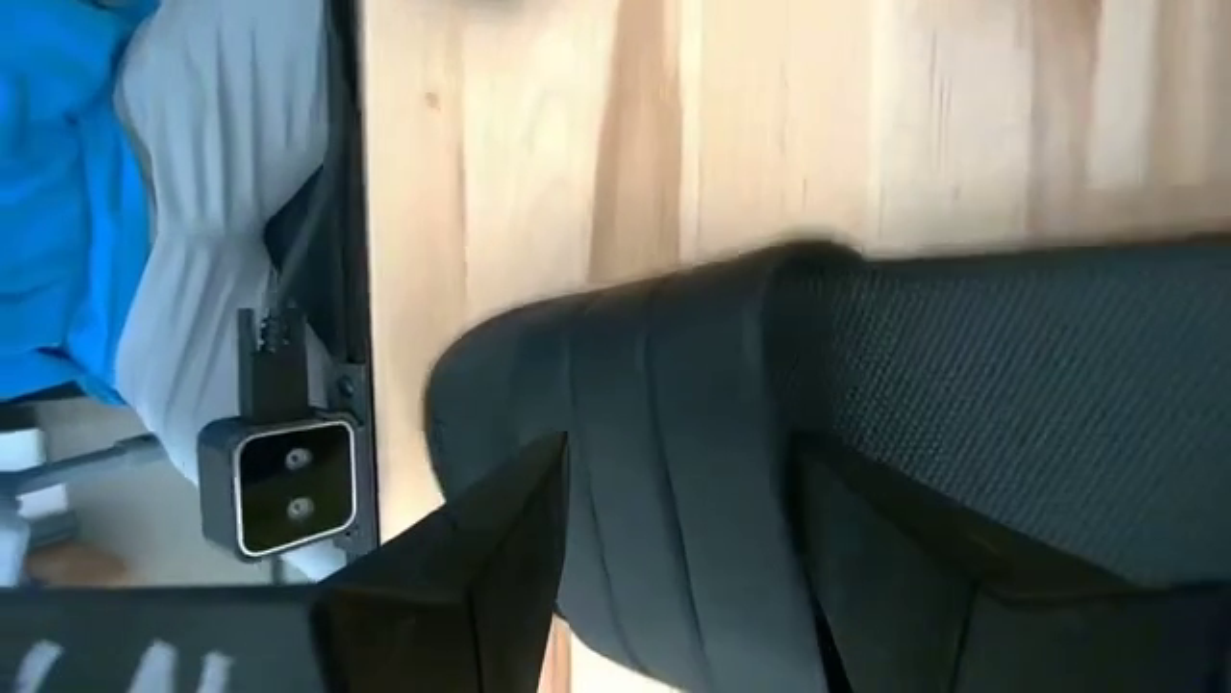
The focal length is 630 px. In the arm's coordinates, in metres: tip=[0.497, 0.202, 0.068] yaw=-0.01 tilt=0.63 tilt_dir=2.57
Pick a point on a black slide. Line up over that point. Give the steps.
Black slide: pixel (899, 445)
Spot straight below the gripper: (704, 446)
Offset right in the image ≈ 0.032 m
Offset up in the image ≈ 0.001 m
Image right, in the arm's axes = (cos(yaw), sin(yaw)) = (cos(-0.01), sin(-0.01)) = (1.000, -0.010)
Image up, in the arm's axes = (-sin(yaw), cos(yaw)) = (0.010, 1.000)
Move = offset right * image right + offset up * image up = 0.032 * (1.000, -0.010) + 0.001 * (0.010, 1.000) = (0.032, 0.001) m
Goal = tip + move = (0.497, 0.202) + (0.032, 0.001) = (0.529, 0.203) m
Distance to move = sqrt(0.032^2 + 0.001^2) = 0.032 m
Lined up before moving (within 0.02 m)? 0.032 >= 0.02, so no
